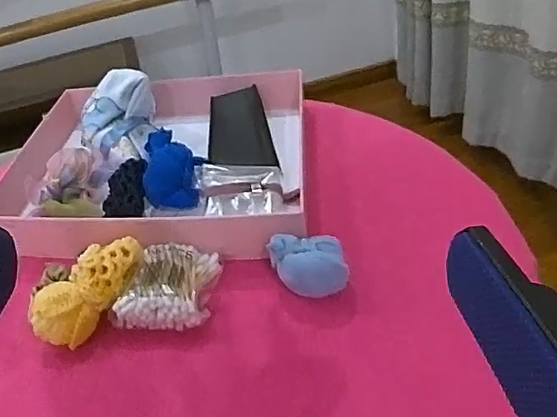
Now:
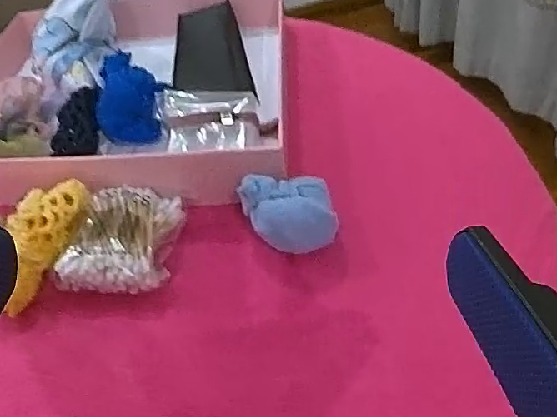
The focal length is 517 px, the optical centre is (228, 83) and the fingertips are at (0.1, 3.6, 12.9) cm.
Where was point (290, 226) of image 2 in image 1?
[310, 275]
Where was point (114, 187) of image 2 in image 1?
[162, 244]
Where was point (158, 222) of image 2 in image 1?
[200, 273]
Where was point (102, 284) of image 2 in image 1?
[153, 321]
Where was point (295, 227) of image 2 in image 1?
[314, 276]
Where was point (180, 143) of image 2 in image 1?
[216, 209]
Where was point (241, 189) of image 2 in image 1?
[269, 245]
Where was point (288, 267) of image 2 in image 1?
[307, 308]
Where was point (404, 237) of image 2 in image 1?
[410, 285]
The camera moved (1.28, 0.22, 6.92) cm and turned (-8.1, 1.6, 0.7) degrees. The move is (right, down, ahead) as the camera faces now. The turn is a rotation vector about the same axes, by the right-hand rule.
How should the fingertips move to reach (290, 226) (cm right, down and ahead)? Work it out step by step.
Same point in image 1: (310, 275)
Lens distortion: too large to triangulate
Depth ≈ 27.6 cm
Right of the camera ≈ 3.4 cm
Down from the camera ≈ 7.9 cm
From the fingertips = (right, down, depth) − fingertips = (3.4, 7.9, 27.6) − (0.1, 3.6, 12.9) = (3.3, 4.3, 14.7) cm
Is that point where the fingertips would close? no
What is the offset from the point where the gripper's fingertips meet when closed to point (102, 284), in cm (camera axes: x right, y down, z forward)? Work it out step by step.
Same point in image 1: (153, 321)
Lens distortion: too large to triangulate
Depth ≈ 27.8 cm
Right of the camera ≈ -7.3 cm
Down from the camera ≈ 11.7 cm
From the fingertips = (right, down, depth) − fingertips = (-7.3, 11.7, 27.8) − (0.1, 3.6, 12.9) = (-7.4, 8.1, 14.9) cm
Is that point where the fingertips would close? no
